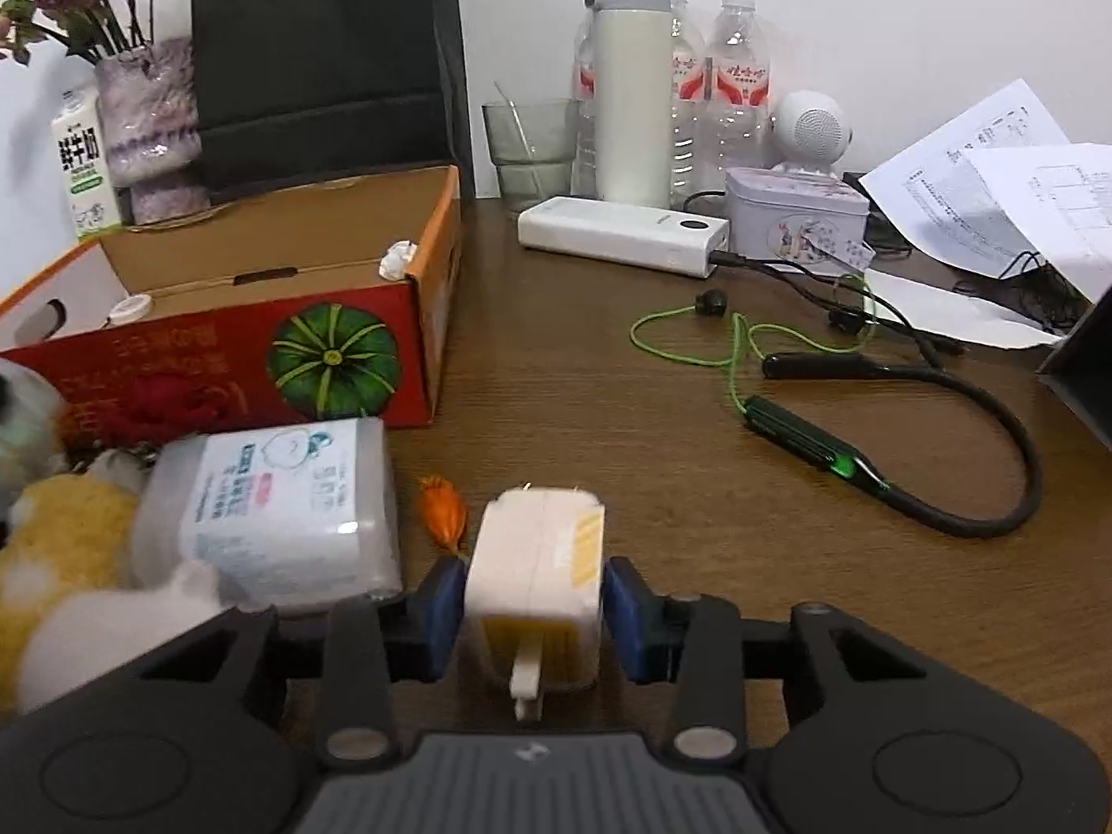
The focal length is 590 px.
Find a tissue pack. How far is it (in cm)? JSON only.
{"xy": [279, 508], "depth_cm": 15.8}
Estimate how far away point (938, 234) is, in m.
0.455
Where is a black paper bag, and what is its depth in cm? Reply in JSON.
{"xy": [326, 38], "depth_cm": 40.8}
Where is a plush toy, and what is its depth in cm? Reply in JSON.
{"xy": [48, 572], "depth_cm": 12.1}
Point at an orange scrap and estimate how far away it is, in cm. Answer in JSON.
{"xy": [442, 512], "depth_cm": 19.8}
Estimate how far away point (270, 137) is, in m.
0.460
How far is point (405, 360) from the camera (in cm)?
23.4
